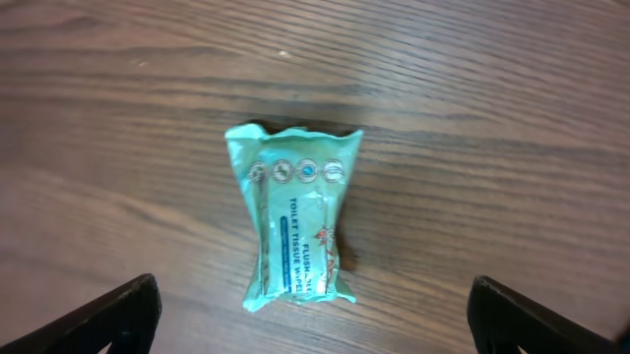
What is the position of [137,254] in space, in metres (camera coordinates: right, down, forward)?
(-0.137, 0.062, 0.249)

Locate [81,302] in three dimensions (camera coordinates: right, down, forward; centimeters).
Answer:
(-19.3, 10.6, 26.4)

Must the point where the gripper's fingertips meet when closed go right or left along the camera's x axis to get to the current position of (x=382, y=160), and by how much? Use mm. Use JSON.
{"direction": "right", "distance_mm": 48}

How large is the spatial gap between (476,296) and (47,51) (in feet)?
0.935

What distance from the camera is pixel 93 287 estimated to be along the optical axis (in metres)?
0.260

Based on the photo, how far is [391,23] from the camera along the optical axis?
194 mm

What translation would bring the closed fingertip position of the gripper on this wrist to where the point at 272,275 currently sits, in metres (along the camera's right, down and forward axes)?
(-0.024, 0.026, 0.097)

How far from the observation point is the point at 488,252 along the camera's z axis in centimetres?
22.6

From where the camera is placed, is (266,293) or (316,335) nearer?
(266,293)

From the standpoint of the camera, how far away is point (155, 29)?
0.206 m

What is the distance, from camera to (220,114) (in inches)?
8.52

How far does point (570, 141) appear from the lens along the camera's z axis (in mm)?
203

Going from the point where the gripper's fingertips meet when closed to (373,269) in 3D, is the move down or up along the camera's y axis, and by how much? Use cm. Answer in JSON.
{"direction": "down", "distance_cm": 3.5}

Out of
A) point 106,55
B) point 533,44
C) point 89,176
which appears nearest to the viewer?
point 533,44

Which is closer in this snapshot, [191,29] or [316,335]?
[191,29]

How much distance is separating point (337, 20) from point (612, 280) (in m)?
0.262

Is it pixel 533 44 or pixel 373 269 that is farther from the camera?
pixel 373 269

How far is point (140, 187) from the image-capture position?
0.769 ft

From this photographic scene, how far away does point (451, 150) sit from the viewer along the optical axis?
210 millimetres

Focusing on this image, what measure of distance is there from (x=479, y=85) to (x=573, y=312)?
0.182m

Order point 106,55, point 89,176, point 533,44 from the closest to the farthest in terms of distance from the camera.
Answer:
1. point 533,44
2. point 106,55
3. point 89,176

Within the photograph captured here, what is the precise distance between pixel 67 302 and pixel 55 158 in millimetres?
124

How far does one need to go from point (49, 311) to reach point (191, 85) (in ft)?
0.765

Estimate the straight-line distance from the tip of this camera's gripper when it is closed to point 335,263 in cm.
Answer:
10.3

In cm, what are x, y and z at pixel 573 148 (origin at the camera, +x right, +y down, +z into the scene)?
(16.9, -1.7, 20.4)

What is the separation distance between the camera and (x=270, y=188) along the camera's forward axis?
190 millimetres

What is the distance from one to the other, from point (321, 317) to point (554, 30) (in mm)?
248
